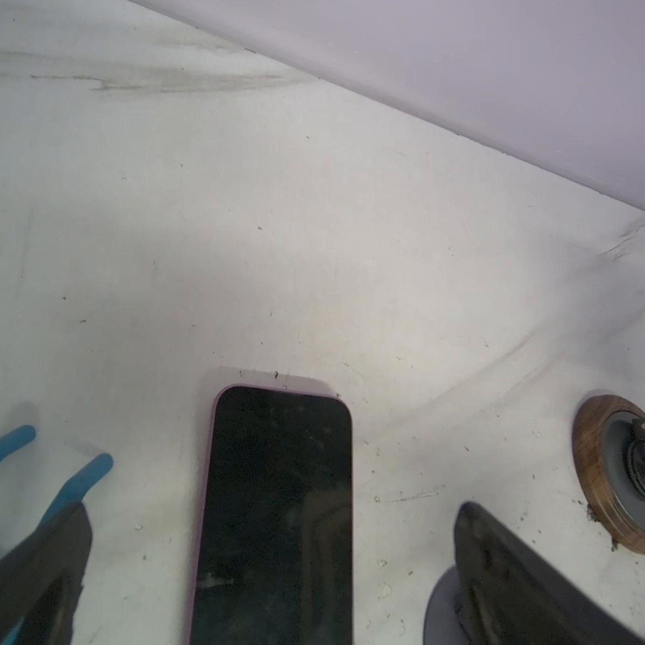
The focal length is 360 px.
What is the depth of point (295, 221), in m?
0.227
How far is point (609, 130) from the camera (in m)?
0.334
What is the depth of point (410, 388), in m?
0.215
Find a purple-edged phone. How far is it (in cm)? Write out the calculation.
Position in the image: (276, 543)
Edges: (202, 515), (352, 515)
Size in pixels = 352 - 202 = 150 px
Actual size ≈ 6.9 cm
Distance = focal length × actual size / size in pixels = 360 × 6.9 / 150 = 16.6 cm
